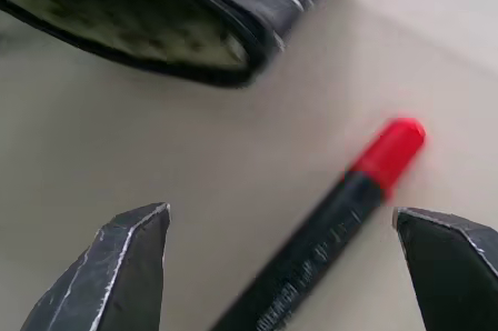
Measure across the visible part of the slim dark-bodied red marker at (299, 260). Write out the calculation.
Physical size ~ 1.7 cm
Opposite edges: (283, 246), (320, 278)
Apparent size = sqrt((320 - 283)**2 + (278 - 246)**2) = 49 px
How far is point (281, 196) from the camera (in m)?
0.17
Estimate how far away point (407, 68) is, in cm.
18.6
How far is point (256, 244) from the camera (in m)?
0.16
